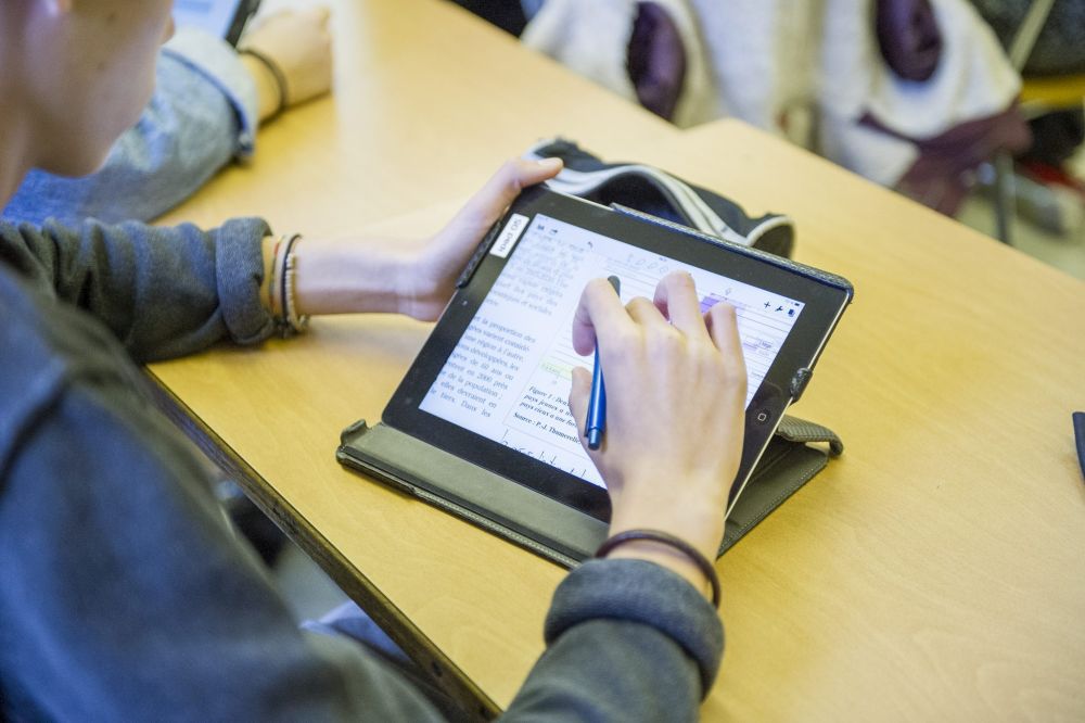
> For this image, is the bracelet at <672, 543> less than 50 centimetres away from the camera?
Nope.
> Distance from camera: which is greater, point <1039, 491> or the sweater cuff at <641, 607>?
point <1039, 491>
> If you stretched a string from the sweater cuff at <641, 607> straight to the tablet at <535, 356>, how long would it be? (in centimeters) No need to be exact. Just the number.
26
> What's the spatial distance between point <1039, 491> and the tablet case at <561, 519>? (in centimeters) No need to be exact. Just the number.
33
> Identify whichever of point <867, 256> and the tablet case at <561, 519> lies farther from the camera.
point <867, 256>
